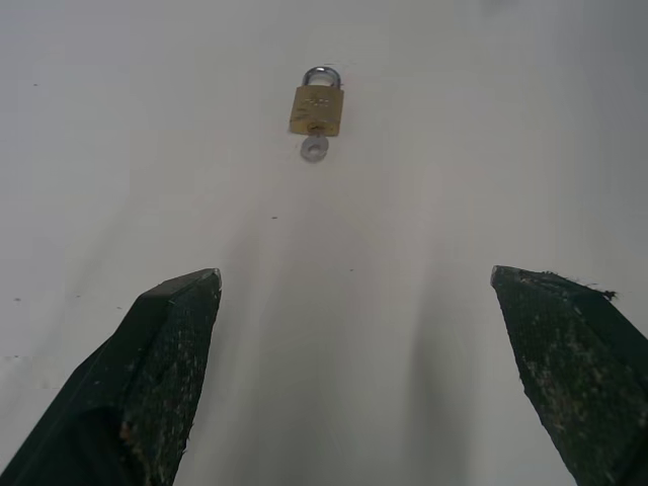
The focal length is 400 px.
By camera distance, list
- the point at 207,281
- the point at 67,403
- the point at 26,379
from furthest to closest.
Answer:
the point at 26,379 → the point at 207,281 → the point at 67,403

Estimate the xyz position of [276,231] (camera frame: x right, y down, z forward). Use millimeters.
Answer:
(-19, -6, 163)

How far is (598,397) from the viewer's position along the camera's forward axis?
0.065 meters

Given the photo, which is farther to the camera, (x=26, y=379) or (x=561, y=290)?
(x=26, y=379)

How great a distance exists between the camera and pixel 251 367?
0.138 meters

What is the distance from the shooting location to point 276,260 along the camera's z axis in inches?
6.20

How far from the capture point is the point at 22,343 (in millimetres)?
142

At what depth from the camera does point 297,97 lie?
182 mm

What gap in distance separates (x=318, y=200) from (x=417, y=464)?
0.341 feet

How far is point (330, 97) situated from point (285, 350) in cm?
11.4

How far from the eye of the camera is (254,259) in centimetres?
15.8

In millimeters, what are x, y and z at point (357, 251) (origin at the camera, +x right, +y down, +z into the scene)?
(14, 3, 160)

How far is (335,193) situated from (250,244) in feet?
0.138

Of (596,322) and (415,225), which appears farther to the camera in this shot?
(415,225)

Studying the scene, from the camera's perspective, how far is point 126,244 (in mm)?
159

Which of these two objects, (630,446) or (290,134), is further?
(290,134)

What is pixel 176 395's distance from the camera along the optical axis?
0.072 meters

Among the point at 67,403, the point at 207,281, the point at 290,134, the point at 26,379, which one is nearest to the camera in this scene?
the point at 67,403

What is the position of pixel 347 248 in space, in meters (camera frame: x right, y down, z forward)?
(0.010, 0.001, 0.160)

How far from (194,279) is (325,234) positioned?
0.079 metres

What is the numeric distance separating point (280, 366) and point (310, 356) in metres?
0.011

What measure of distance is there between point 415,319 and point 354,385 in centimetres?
3.3

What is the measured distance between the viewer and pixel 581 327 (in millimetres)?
68
